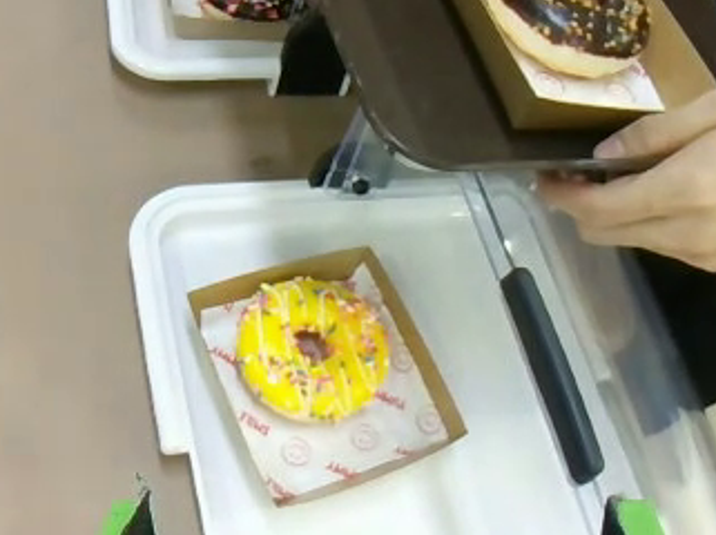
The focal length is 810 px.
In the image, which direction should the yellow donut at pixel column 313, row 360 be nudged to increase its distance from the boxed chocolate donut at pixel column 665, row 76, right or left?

left

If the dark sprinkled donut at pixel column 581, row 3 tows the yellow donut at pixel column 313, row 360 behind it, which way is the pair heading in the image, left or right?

right

